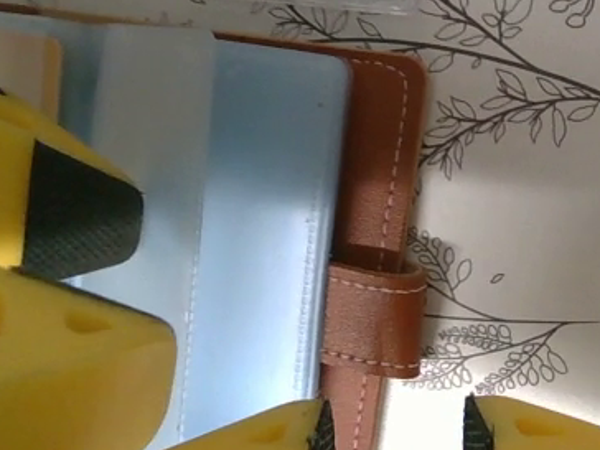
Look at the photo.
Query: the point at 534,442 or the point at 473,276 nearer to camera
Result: point at 534,442
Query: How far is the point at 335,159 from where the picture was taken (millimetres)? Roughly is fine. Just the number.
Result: 124
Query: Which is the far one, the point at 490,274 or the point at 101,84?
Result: point at 101,84
